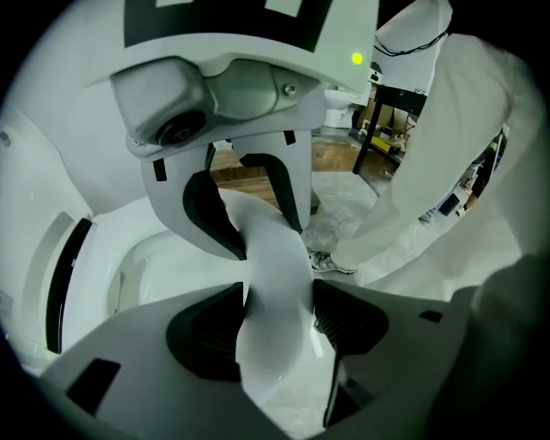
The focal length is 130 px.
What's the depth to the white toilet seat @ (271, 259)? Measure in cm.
It's roughly 7.2 centimeters from the lens.
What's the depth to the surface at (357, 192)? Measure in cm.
It's roughly 103.8 centimeters from the lens.
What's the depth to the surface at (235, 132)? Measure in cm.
It's roughly 6.7 centimeters from the lens.
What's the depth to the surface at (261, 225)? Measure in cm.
It's roughly 8.9 centimeters from the lens.
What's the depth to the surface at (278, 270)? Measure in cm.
It's roughly 6.7 centimeters from the lens.
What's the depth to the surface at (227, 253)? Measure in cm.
It's roughly 11.3 centimeters from the lens.
